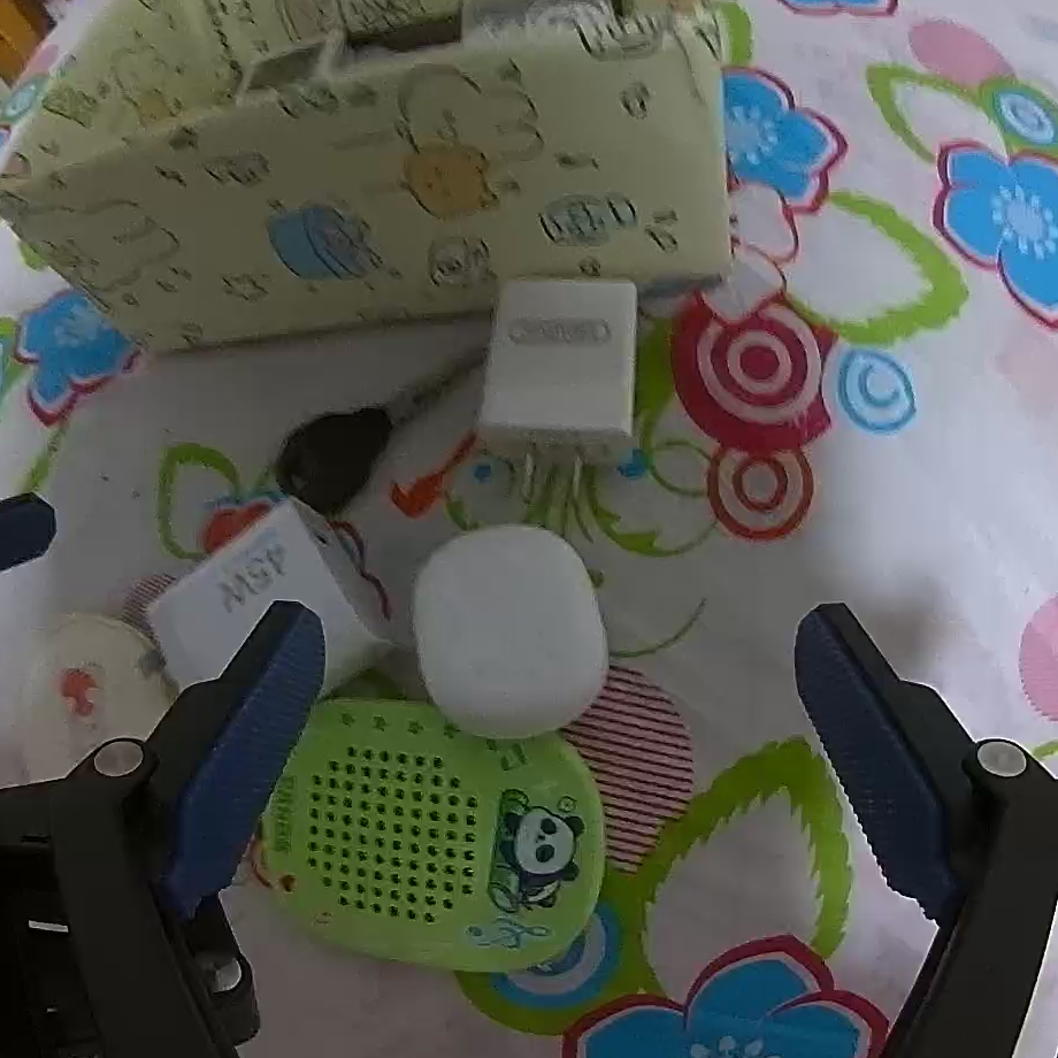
Which of the charger at (560, 357) or the box at (260, 148) would be the wrong answer to 'which is smaller in real life?' -> The box
Comparing the box at (260, 148) with the charger at (560, 357), is it an error to call the box at (260, 148) the smaller one? -> Yes
For a person standing where the camera is and facing the same way, which hand, right or left, is farther from the box at (260, 148)? -> Right
